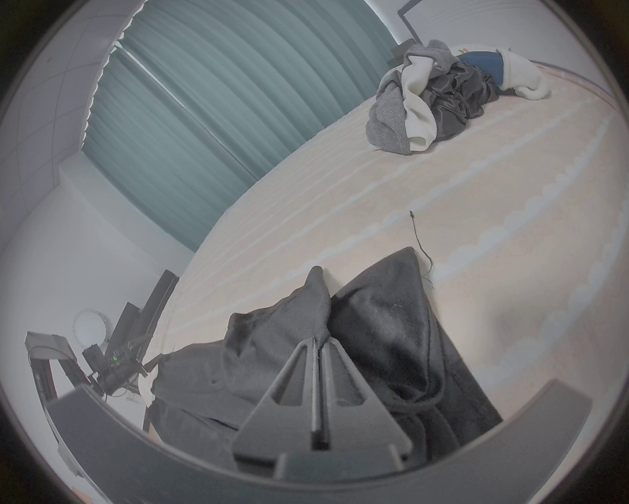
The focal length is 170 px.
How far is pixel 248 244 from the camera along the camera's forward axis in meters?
0.395

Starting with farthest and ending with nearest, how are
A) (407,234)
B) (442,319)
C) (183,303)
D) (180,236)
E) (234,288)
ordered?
(180,236), (183,303), (234,288), (407,234), (442,319)

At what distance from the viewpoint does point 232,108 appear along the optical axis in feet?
3.573

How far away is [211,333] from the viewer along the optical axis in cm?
26.3

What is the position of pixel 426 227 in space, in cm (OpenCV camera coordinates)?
(10.1, -2.2, 13.6)

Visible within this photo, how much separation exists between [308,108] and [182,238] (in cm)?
232.4

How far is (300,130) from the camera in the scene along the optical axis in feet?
4.147

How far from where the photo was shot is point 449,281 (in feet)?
0.325

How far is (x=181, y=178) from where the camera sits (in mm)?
1510

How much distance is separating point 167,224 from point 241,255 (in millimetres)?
2443

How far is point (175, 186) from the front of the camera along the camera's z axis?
5.126ft

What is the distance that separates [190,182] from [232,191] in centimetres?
53.3

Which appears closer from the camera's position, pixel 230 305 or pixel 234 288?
pixel 230 305

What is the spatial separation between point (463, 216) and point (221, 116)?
5.913ft

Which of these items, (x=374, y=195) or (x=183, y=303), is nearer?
(x=374, y=195)

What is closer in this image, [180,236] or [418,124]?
[418,124]

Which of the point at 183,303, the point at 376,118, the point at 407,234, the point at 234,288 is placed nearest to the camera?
the point at 407,234

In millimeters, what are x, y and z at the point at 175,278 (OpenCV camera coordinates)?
(-1868, 357, 1874)

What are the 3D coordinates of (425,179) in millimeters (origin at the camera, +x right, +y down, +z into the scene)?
(130, -84, 167)

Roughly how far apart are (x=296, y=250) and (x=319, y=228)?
4.6cm

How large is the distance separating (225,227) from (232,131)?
1.081 meters

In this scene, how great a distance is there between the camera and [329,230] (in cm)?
22.3

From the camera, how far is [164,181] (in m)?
1.486
